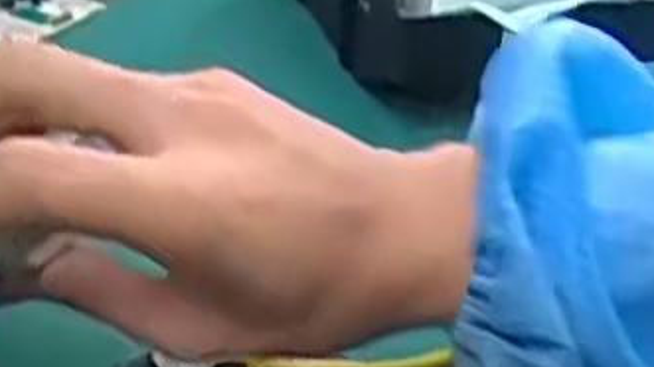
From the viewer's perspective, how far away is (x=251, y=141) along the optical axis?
326 millimetres

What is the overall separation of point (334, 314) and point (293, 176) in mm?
47

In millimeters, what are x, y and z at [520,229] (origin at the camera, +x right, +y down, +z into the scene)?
(51, 12, 323)

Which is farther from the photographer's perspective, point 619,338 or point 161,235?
point 619,338

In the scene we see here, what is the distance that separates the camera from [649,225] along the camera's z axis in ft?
1.139

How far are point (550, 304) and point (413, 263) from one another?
0.042m

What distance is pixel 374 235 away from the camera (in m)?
0.347

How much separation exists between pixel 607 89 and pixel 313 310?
0.431ft

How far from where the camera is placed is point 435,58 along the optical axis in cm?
58.4

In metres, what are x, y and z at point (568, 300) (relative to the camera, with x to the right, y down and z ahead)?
(0.065, 0.032, 0.333)

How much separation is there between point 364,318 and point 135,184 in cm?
8.8

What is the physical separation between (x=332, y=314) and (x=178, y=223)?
64mm

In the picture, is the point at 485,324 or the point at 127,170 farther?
the point at 485,324

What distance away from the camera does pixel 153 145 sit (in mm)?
323

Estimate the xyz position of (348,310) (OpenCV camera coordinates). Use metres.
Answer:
(0.006, 0.036, 0.354)

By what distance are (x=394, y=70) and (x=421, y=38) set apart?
0.097ft

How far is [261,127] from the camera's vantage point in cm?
33.3

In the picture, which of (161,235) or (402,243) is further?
(402,243)

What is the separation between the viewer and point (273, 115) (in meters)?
0.342

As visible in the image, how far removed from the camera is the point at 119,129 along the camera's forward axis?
1.061ft

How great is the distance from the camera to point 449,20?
22.15 inches
